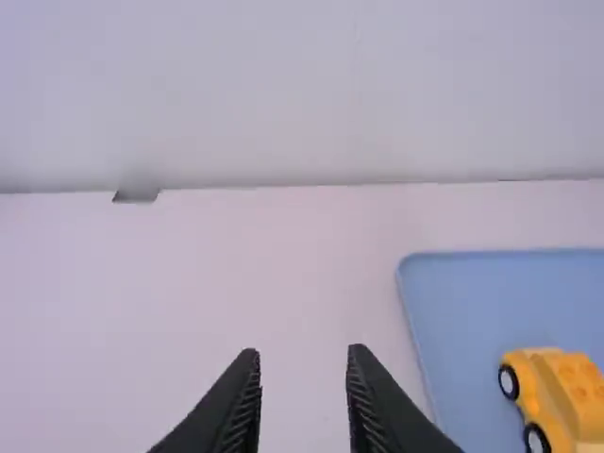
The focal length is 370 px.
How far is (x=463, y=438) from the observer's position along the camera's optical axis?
0.294 meters

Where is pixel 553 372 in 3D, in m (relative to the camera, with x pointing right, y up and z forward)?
(0.189, -0.107, 0.277)

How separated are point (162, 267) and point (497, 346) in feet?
1.223

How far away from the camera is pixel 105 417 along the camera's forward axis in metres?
0.313

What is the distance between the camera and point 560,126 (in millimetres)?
527

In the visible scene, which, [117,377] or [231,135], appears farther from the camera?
[231,135]

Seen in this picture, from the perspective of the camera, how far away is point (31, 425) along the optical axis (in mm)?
309

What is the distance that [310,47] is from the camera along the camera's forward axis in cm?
45.8

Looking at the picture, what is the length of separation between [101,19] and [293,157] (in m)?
0.293

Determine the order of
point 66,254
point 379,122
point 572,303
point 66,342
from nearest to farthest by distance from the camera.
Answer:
1. point 66,342
2. point 572,303
3. point 66,254
4. point 379,122

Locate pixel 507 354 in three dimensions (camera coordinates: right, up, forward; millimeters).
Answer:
(179, -109, 322)

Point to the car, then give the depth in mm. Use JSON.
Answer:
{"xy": [559, 395], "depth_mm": 270}

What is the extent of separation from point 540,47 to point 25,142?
71.6 cm

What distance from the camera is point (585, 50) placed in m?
0.463

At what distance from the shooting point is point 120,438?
30.1cm

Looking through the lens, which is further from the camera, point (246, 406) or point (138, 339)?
point (138, 339)

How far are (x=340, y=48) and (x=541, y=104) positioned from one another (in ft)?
0.954

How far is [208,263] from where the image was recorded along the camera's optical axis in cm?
44.6
